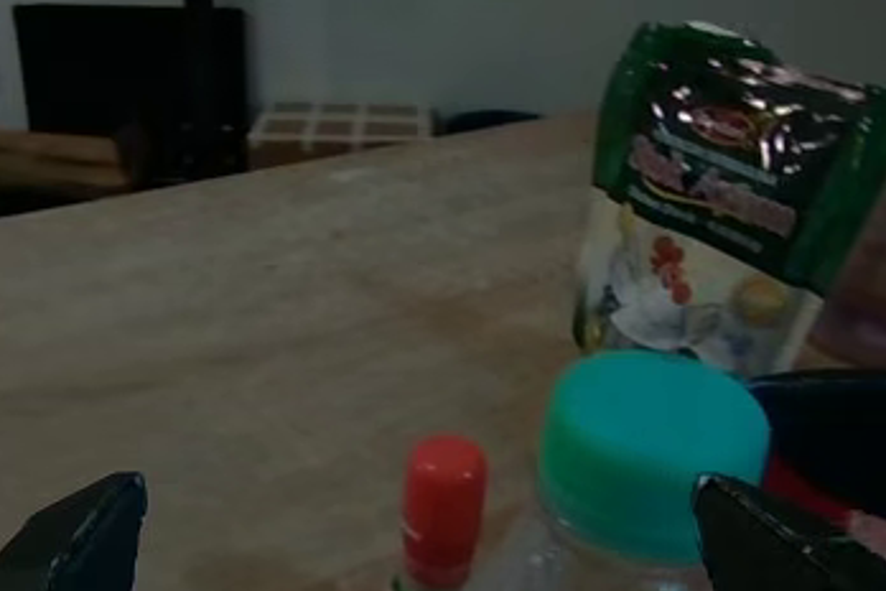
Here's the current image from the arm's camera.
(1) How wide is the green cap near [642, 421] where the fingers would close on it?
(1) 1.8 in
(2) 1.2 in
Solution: 2
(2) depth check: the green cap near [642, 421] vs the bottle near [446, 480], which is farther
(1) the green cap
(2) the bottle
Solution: 2
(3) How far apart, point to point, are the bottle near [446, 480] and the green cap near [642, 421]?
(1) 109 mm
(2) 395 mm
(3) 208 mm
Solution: 3
